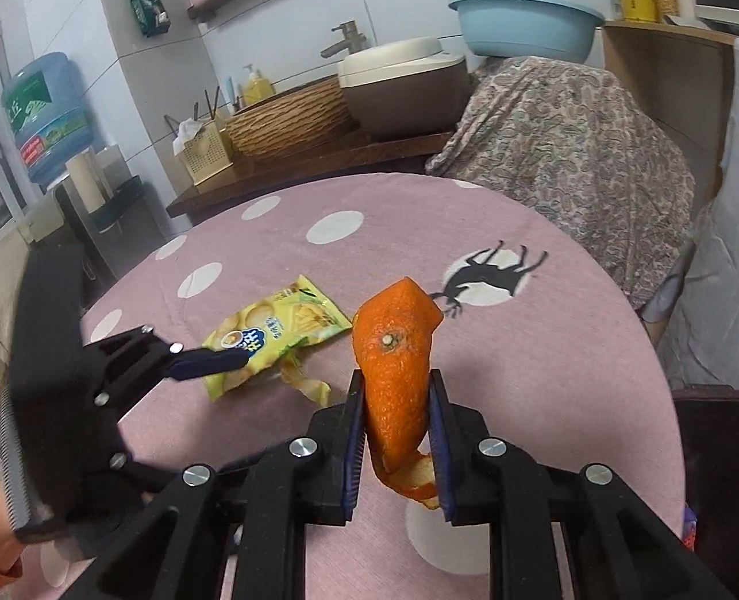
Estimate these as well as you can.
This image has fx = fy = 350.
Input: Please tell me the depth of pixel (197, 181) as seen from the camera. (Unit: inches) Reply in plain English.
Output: The distance from the camera to pixel (197, 181) is 36.5 inches.
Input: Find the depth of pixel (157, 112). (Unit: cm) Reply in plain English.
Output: Seen from the camera, pixel (157, 112) lies at a depth of 79.1 centimeters.
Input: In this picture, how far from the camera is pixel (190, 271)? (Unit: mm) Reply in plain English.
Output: Pixel (190, 271) has a depth from the camera of 448 millimeters.
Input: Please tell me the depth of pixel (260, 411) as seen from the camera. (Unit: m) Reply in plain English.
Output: In camera coordinates, pixel (260, 411) has a depth of 0.237 meters.
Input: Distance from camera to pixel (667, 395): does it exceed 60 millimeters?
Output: yes
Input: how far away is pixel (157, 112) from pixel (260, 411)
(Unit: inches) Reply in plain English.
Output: Between pixel (260, 411) and pixel (157, 112), the distance is 39.3 inches.
